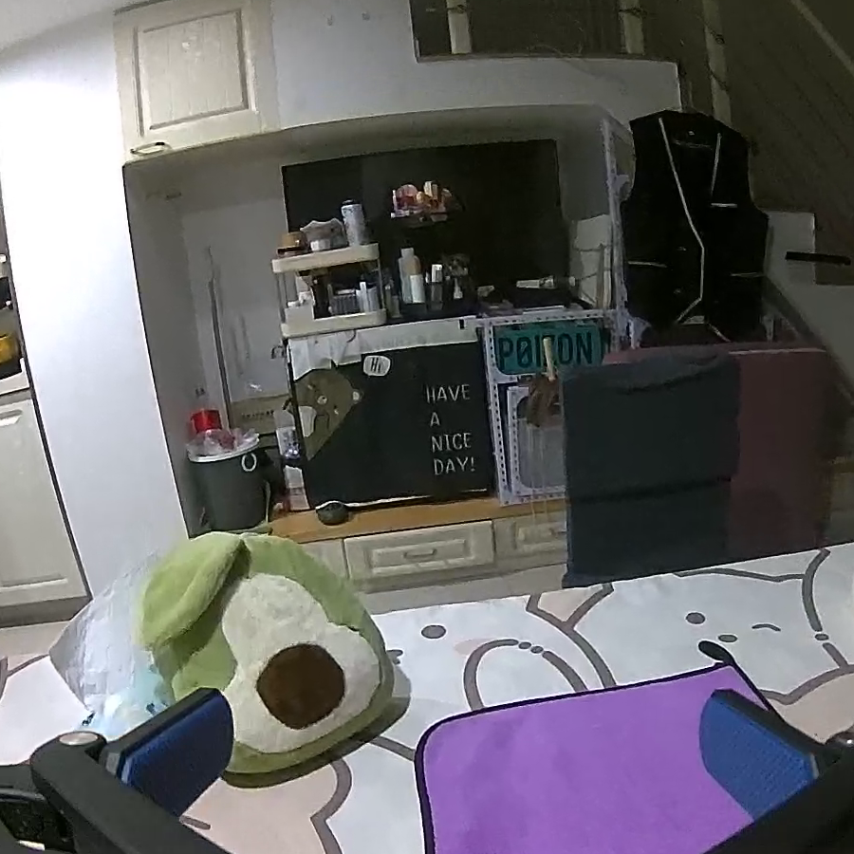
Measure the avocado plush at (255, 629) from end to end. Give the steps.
Real size ~ 19.2 cm
Edges: (199, 537), (329, 748)
Size in pixels = sqrt((329 - 199)**2 + (748 - 537)**2) = 248 px
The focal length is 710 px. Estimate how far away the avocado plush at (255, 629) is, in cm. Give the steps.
Depth = focal length * real size / size in pixels = 710 * 19.2 / 248 = 55.0 cm
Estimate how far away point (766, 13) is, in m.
1.699
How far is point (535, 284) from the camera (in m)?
2.347
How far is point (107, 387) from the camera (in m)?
1.979
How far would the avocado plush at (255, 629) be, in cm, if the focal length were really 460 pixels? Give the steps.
Depth = focal length * real size / size in pixels = 460 * 19.2 / 248 = 35.6 cm
